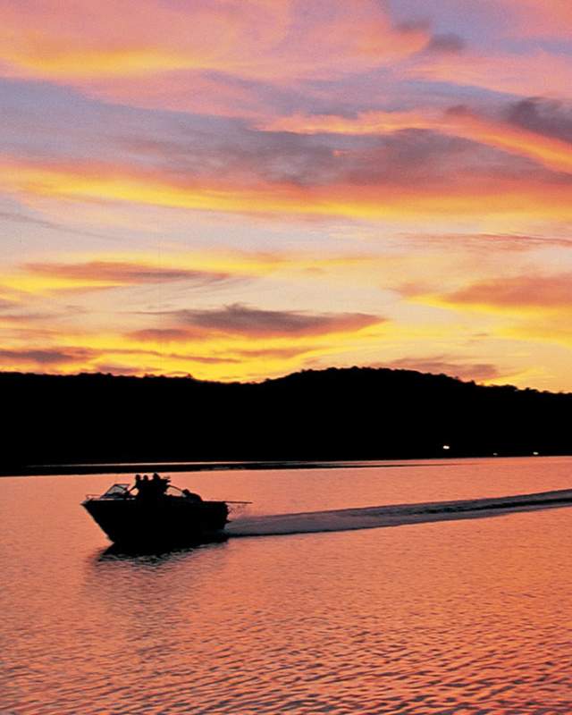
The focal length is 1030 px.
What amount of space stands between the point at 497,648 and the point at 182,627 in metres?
11.4

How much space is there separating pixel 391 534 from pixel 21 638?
148ft

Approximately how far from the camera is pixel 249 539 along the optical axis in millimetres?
72125

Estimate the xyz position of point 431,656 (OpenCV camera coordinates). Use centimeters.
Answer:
(435, 895, 3072)

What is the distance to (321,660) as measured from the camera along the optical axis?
30312 mm

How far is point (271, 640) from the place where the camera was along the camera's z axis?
33.8 metres

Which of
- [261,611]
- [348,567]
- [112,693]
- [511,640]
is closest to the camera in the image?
[112,693]

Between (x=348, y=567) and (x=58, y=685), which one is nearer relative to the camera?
(x=58, y=685)

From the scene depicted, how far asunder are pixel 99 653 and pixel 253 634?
5626 mm

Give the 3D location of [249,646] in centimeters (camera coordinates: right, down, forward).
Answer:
(-116, 926, 3288)

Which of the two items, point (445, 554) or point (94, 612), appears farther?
point (445, 554)

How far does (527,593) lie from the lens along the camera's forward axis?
146ft

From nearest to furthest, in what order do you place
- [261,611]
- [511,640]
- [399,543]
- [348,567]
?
[511,640], [261,611], [348,567], [399,543]

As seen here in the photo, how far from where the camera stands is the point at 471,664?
29578mm

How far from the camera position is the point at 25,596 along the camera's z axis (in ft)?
149

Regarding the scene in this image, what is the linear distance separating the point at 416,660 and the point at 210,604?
14358 millimetres

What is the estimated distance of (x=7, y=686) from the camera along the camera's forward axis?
27.5 m

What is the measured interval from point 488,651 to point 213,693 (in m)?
9.55

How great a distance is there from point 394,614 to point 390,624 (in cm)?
229

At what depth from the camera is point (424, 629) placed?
3562 cm

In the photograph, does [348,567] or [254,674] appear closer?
[254,674]

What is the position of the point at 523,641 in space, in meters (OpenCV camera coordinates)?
(7.64, 9.13, 33.03)

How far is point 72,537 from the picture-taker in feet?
254
